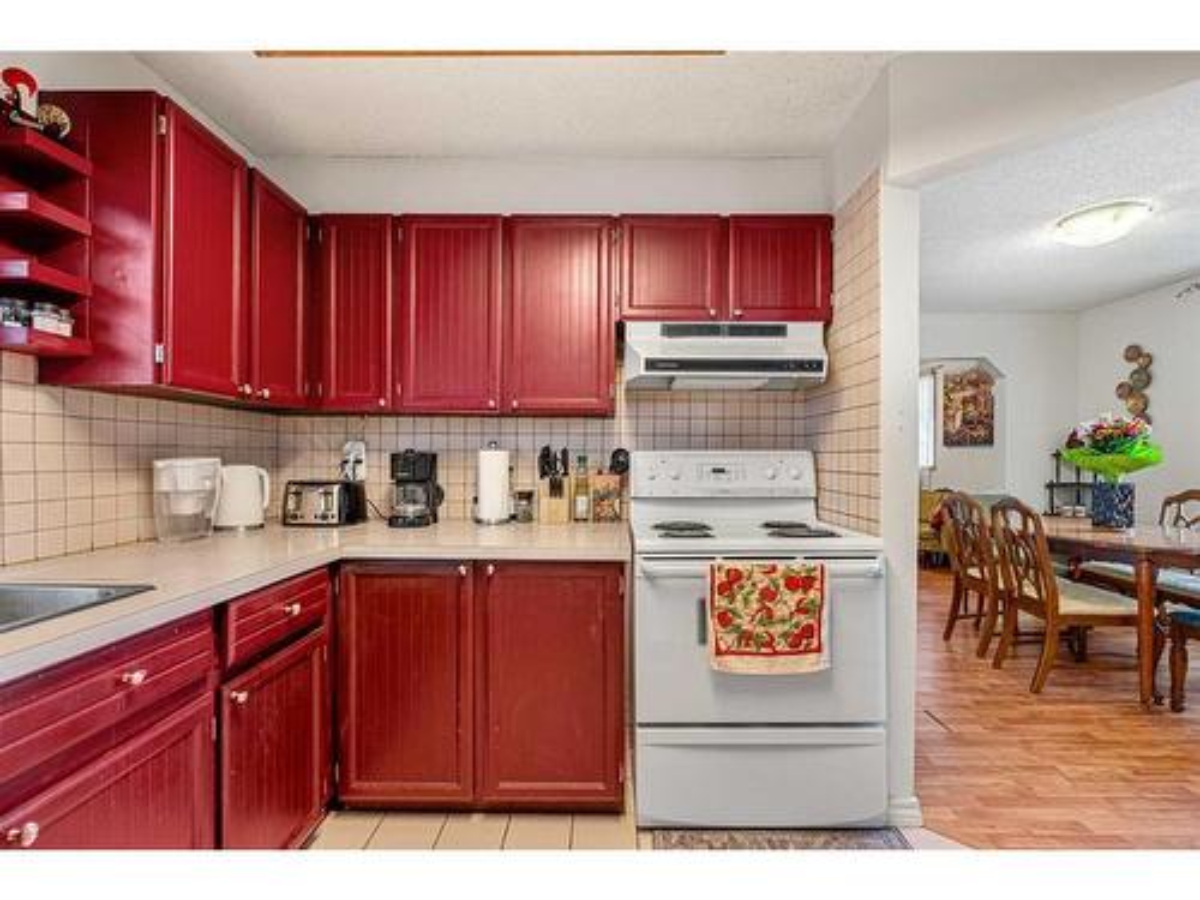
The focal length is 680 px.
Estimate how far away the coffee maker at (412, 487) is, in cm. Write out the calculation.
Edge pixels: (414, 449), (414, 527)
True size ≈ 30.7 cm
Size in pixels = 527 − 449 = 78 px
Depth = focal length × true size ÷ size in pixels = 680 × 30.7 ÷ 78 = 267.6 cm
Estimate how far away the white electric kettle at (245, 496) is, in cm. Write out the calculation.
Edge pixels: (241, 464), (241, 529)
True size ≈ 23.1 cm
Size in pixels = 529 − 464 = 65 px
Depth = focal length × true size ÷ size in pixels = 680 × 23.1 ÷ 65 = 241.7 cm
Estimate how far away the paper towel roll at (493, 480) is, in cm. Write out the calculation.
Edge pixels: (495, 446), (492, 524)
True size ≈ 30.1 cm
Size in pixels = √((495 − 492)² + (524 − 446)²) = 78 px
Depth = focal length × true size ÷ size in pixels = 680 × 30.1 ÷ 78 = 262.4 cm
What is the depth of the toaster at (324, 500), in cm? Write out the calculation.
Edge pixels: (282, 503), (367, 503)
True size ≈ 31.9 cm
Size in pixels = 367 − 282 = 85 px
Depth = focal length × true size ÷ size in pixels = 680 × 31.9 ÷ 85 = 255.2 cm
